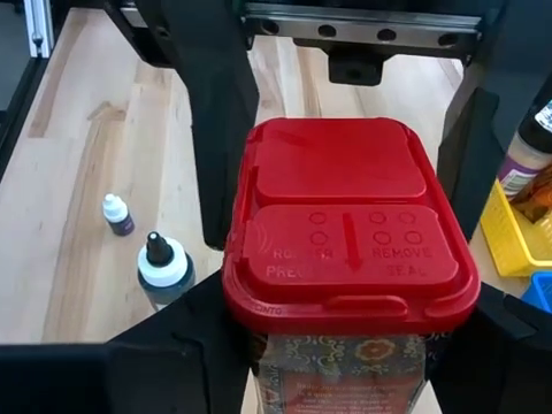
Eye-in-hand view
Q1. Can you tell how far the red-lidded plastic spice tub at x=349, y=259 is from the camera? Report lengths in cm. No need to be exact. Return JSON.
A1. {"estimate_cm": 6}

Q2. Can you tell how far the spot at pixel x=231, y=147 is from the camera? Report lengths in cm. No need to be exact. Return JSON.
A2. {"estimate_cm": 11}

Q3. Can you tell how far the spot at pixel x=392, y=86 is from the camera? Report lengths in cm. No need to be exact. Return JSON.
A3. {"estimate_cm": 49}

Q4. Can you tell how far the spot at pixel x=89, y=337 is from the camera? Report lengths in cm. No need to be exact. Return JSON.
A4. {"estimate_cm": 29}

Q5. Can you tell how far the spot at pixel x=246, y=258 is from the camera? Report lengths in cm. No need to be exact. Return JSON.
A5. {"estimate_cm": 7}

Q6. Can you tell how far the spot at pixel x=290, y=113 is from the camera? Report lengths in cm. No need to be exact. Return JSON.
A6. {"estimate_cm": 44}

